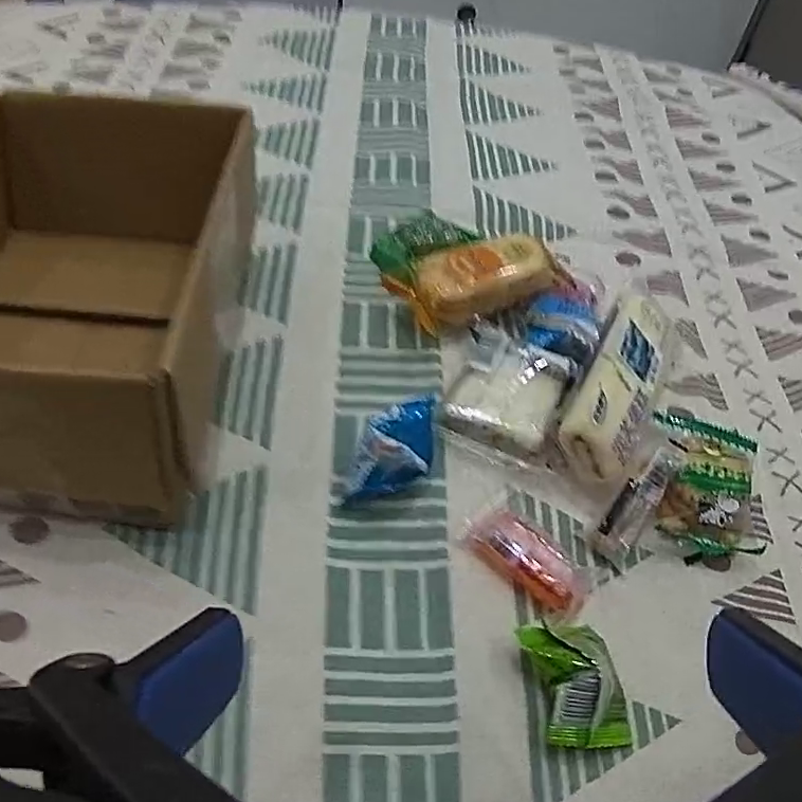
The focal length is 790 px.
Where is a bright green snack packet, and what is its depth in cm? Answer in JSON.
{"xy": [568, 657], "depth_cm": 29.4}
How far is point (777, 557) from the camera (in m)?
0.375
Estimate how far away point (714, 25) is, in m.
1.577
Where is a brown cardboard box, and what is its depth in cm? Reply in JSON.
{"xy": [21, 342], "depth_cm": 34.6}
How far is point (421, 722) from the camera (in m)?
0.291
